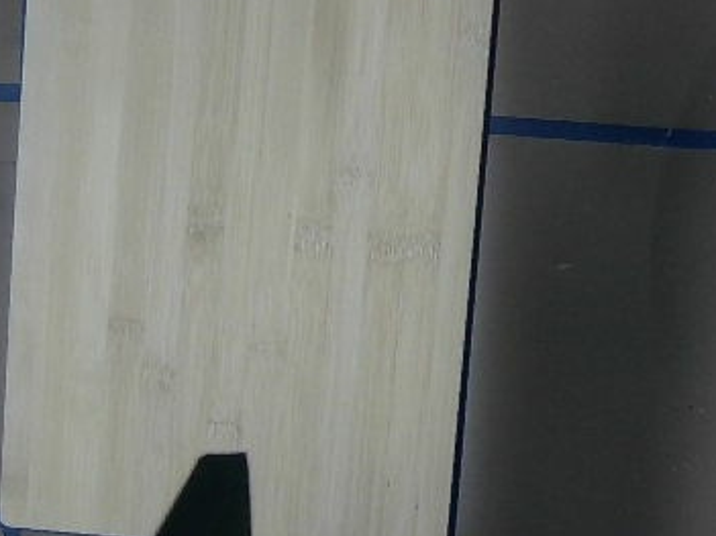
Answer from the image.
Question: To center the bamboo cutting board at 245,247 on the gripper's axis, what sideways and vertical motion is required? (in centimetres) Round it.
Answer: left: 13 cm, down: 3 cm

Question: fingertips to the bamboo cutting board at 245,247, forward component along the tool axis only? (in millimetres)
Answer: about 340 mm

